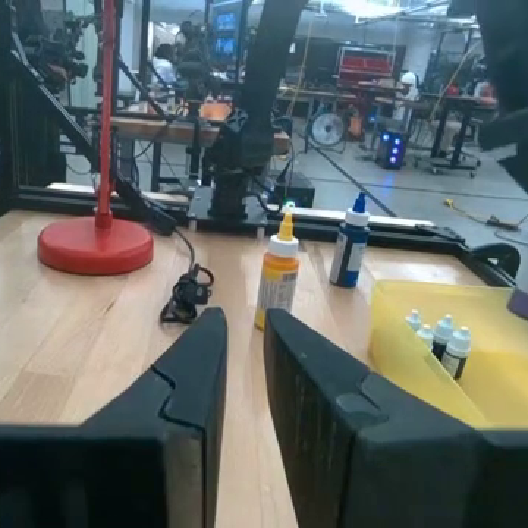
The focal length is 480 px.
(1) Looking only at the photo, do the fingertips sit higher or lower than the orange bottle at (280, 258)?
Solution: Lower.
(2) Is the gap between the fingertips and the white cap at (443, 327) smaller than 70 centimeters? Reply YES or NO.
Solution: YES.
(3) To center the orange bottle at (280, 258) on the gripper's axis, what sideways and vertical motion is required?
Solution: Right: 6.4 centimeters, then down: 9.6 centimeters.
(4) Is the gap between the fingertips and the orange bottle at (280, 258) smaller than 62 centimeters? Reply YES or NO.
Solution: YES.
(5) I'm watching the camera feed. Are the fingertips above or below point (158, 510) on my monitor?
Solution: Above.
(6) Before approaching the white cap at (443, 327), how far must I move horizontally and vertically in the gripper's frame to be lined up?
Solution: Right: 21.0 centimeters, then down: 14.9 centimeters.
